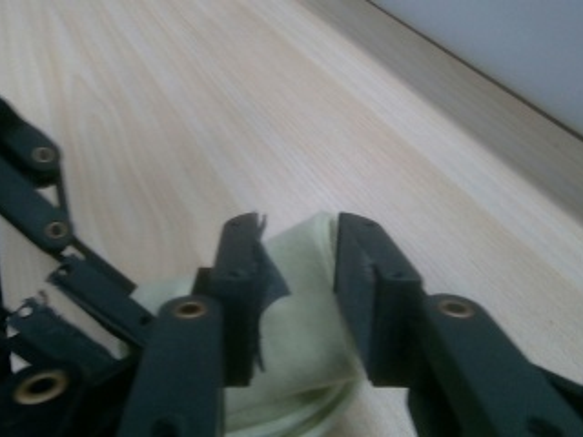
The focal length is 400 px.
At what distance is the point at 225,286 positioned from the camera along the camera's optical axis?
0.220 feet

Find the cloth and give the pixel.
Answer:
(299, 310)

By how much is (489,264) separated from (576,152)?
0.220ft

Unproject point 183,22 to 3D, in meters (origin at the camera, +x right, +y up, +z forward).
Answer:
(-0.074, 0.134, 0.264)

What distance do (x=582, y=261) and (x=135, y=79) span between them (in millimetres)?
240

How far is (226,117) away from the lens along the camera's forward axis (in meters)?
0.209

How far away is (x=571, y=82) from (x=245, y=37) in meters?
0.173

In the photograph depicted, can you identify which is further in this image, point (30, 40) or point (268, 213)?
point (30, 40)

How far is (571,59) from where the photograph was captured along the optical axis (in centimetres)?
15.1

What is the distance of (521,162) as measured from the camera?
17.2 centimetres

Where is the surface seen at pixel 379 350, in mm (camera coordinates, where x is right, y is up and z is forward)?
(15, -23, 69)

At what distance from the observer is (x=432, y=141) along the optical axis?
0.183 m

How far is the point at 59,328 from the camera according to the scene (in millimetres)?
99

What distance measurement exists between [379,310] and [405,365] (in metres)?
0.011

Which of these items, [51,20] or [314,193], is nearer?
[314,193]

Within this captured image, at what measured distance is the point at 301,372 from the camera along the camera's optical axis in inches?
3.62

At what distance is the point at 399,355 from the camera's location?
70 millimetres
